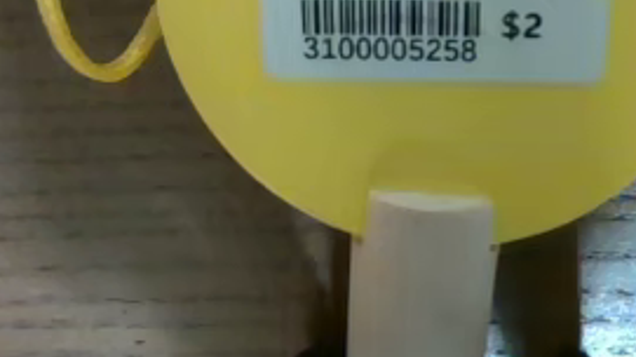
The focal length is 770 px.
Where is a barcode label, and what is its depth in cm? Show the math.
Pixel: (388, 24)
Endpoints: (260, 21), (605, 28)
Size in the image = √((605 - 260)² + (28 - 21)²) = 345 px
Real size ≈ 2.9 cm
Distance from the camera = focal length × real size / size in the image = 770 × 2.9 / 345 = 6.5 cm
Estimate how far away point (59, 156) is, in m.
0.083
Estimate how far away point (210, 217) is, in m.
0.086
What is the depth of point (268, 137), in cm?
6.8
